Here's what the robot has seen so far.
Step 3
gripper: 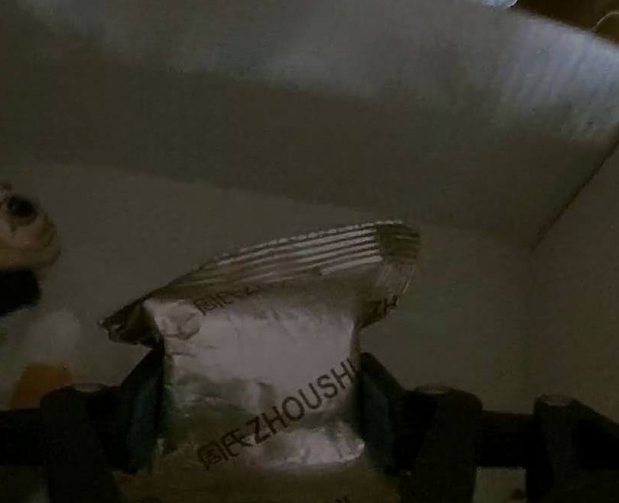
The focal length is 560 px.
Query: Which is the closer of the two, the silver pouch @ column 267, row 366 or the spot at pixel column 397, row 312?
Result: silver pouch @ column 267, row 366
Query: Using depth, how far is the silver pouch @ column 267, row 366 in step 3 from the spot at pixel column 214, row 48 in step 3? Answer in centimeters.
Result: 9.3
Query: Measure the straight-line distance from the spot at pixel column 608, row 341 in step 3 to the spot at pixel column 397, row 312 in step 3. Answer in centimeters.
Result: 8.4
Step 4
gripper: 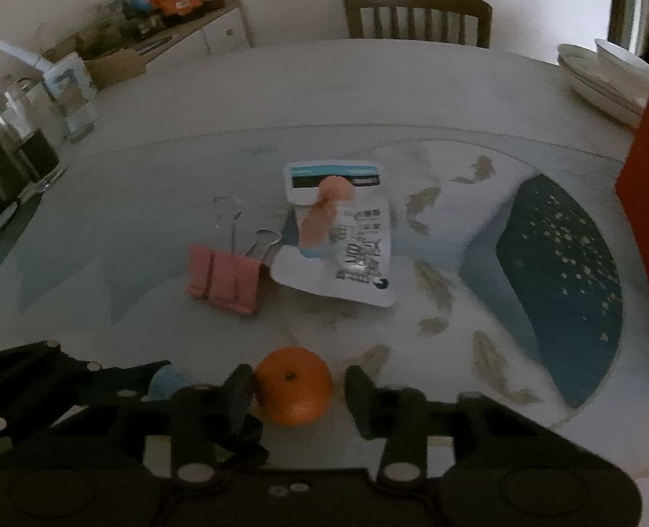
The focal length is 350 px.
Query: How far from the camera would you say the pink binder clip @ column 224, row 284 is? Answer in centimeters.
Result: 19.8
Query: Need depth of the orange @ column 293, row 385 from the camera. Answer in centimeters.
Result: 14.3
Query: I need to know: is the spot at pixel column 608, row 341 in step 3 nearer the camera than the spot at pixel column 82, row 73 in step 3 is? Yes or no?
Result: yes
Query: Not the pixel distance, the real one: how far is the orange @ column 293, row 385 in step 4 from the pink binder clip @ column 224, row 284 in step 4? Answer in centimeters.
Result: 8.2
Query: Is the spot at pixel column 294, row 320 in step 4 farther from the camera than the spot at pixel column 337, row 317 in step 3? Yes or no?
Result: yes
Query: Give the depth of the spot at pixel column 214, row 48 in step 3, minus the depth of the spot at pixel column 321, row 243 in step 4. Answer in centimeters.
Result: -5.6
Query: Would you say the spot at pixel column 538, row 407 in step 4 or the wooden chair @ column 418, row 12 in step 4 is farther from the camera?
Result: wooden chair @ column 418, row 12 in step 4
